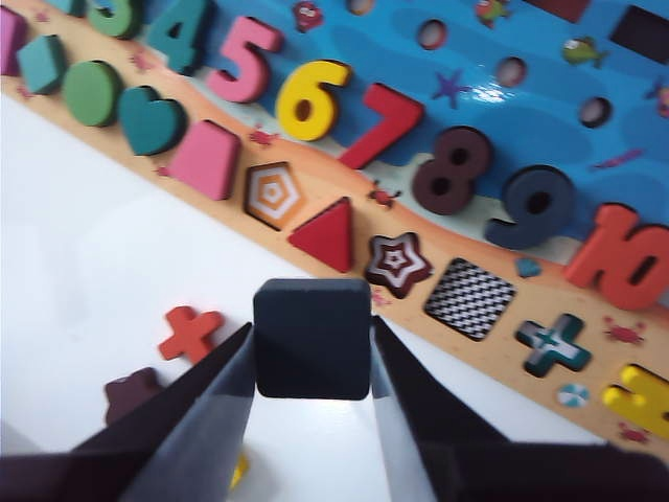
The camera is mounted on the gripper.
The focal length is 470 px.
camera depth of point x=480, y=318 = 24 cm
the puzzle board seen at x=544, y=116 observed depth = 21 cm
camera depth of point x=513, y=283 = 23 cm
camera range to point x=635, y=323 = 22 cm
